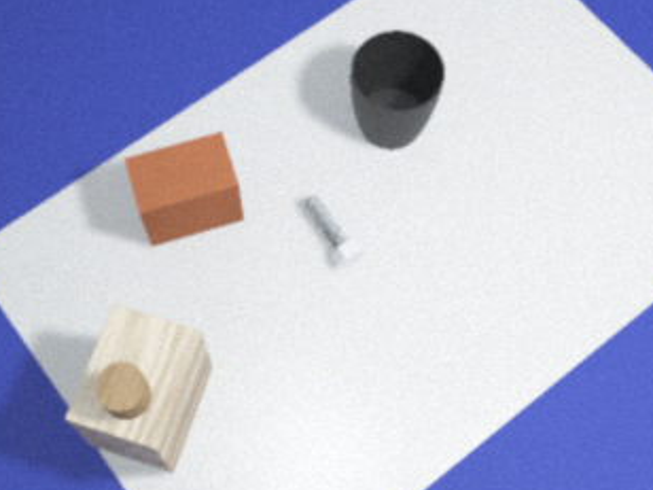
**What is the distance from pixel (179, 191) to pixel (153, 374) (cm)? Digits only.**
12.0

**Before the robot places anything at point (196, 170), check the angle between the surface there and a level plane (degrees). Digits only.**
0

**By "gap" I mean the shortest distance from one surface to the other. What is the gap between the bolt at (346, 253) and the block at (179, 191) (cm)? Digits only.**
3.9

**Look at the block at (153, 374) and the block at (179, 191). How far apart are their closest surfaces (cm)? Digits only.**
6.3

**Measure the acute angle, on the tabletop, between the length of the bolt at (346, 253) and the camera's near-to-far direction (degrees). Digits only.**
35

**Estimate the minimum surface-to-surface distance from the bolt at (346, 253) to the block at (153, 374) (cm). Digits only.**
9.9

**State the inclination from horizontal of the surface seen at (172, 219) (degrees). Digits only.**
90

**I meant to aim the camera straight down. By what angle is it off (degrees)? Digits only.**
21

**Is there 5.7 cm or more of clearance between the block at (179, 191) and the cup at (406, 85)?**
Yes

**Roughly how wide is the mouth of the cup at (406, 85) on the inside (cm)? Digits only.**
5.7

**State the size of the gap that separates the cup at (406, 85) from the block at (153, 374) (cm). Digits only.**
17.7

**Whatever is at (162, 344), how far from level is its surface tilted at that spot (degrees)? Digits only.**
0

